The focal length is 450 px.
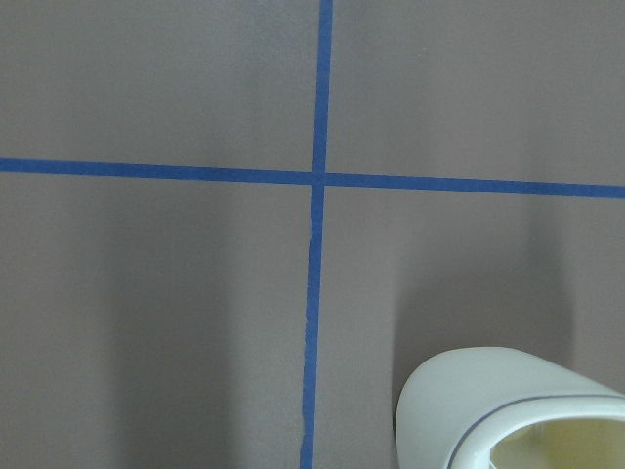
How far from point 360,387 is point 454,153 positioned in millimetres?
195

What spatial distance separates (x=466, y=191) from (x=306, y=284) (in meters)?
0.144

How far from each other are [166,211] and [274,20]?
166mm

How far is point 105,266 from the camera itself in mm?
338

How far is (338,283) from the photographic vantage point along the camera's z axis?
13.69 inches

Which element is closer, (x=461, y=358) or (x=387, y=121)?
(x=461, y=358)

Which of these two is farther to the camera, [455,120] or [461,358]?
[455,120]

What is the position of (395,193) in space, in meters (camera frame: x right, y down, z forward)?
(0.063, -0.030, 0.349)

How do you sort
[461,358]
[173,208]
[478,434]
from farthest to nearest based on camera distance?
[173,208] > [461,358] > [478,434]

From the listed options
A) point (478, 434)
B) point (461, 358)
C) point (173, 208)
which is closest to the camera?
point (478, 434)

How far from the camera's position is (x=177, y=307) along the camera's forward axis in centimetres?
34.2

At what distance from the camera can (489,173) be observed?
353 millimetres

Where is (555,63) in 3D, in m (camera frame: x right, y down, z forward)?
(0.190, -0.133, 0.354)

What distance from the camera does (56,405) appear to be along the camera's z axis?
0.338 metres

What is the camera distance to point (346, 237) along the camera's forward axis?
0.347m

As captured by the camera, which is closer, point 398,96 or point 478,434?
point 478,434

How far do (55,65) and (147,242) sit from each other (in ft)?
0.484

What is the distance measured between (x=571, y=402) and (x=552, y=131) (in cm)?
22.2

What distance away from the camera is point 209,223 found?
1.121 feet

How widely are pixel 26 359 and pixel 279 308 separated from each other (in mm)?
192

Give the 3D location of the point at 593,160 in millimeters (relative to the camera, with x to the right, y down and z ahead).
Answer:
(221, -57, 357)

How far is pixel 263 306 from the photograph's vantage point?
34.5 cm

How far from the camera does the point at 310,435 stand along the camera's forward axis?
1.143ft
